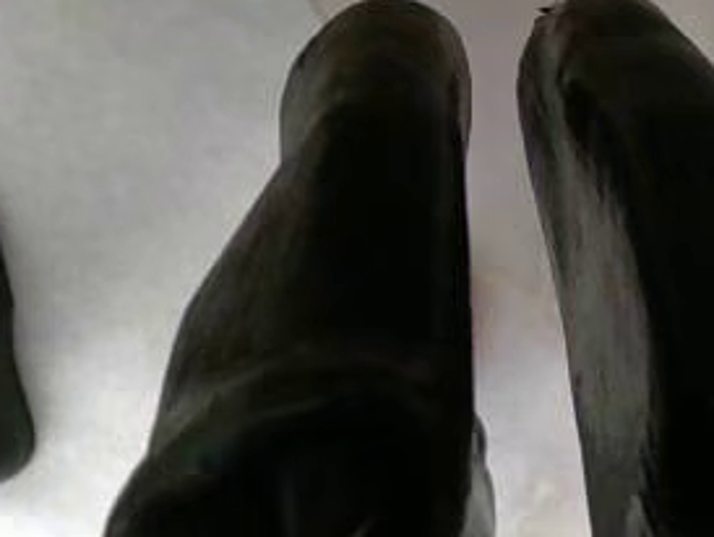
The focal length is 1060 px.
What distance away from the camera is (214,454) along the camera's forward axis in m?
0.096

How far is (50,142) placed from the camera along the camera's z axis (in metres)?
0.656

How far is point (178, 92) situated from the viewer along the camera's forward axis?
2.105 feet

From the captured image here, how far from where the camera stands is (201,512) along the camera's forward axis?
94mm

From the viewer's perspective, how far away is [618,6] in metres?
0.106

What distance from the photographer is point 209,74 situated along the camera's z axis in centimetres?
63.7

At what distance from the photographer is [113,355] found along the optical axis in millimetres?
670

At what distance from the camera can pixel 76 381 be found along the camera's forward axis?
676mm
